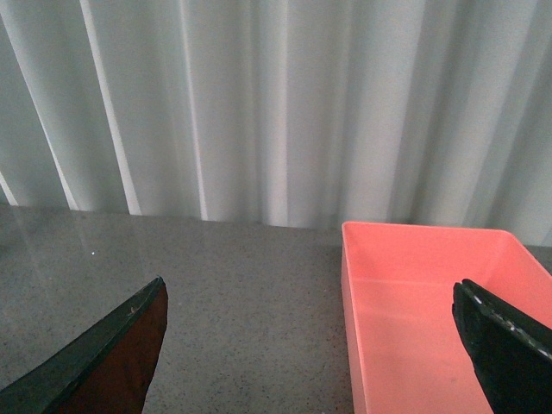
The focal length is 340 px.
Depth of the surface at (396, 384) from the viewer? No need to be exact.
The surface at (396, 384) appears at a camera distance of 39 cm.
the depth at the surface at (191, 357)? No need to be exact.
Looking through the camera, the surface at (191, 357) is about 42 cm away.
Estimate the distance between the camera and the surface at (228, 109). No need to be exact.
Relative to the camera, the surface at (228, 109) sits at a depth of 61 cm.
